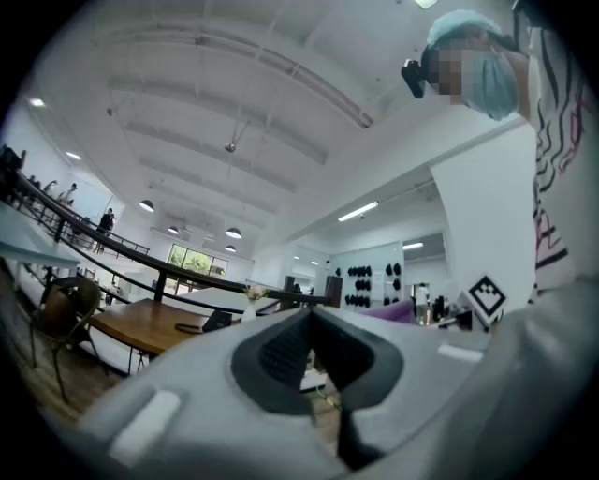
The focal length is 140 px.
camera-nearest of the point at (212, 180) and the point at (233, 251): The point at (212, 180)
distance from camera to the point at (369, 234): 13 feet
the point at (279, 215) to the point at (304, 219) depth separation: 6 feet
depth to the point at (436, 246): 9 feet
the point at (436, 246) to the point at (304, 219) dist: 11 feet
